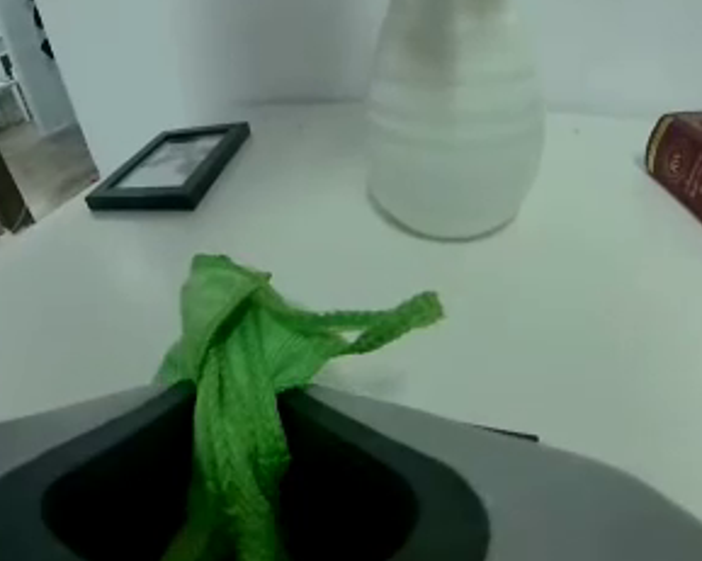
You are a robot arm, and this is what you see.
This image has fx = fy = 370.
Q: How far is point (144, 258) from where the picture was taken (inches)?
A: 8.3 in
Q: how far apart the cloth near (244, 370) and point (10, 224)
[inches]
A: 83.6 in
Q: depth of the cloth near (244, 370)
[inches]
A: 3.9 in
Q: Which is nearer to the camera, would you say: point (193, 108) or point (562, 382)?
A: point (562, 382)
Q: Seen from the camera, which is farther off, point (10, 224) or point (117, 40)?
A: point (10, 224)
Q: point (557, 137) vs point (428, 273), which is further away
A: point (557, 137)
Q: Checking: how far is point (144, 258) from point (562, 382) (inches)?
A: 9.1 in
